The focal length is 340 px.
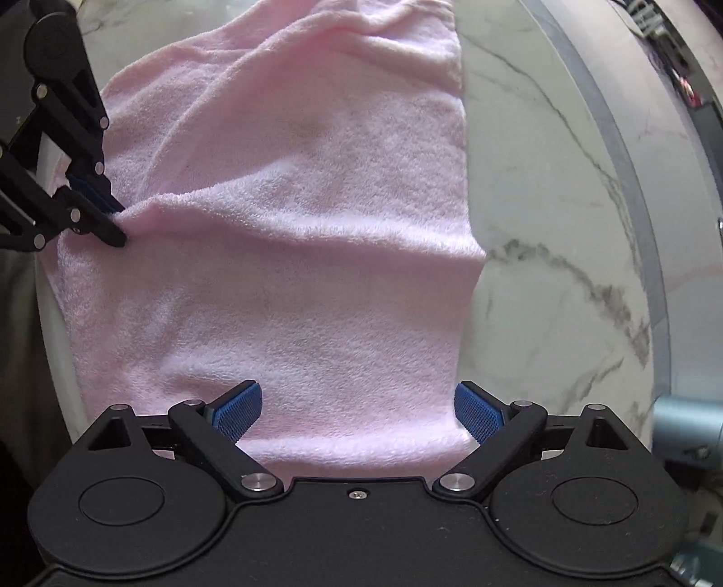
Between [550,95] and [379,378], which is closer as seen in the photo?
[379,378]

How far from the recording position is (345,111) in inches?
7.20

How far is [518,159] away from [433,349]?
6.24 inches

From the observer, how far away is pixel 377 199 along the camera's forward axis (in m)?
0.184

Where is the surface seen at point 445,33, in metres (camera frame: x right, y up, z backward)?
(0.072, 0.229, -0.210)

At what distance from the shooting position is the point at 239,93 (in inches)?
6.48

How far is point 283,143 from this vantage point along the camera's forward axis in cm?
17.2

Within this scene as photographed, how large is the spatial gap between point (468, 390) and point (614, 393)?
23.3 centimetres

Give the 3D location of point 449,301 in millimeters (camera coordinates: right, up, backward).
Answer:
(52, 2, -192)

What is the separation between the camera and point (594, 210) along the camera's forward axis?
0.239 m

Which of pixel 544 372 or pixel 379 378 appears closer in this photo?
pixel 379 378

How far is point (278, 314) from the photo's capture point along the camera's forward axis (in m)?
0.170

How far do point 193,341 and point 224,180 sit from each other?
8.7 centimetres

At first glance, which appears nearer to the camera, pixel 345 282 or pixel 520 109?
pixel 345 282

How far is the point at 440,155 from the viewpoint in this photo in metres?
0.199

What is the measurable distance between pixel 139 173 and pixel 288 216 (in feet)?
0.313

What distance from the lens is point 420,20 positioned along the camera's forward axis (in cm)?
20.4

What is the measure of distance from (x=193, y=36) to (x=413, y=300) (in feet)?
0.788

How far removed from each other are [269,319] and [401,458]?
102 millimetres

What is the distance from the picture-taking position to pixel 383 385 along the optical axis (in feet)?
0.585

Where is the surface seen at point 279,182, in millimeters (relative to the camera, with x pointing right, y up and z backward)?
(-43, 66, -170)
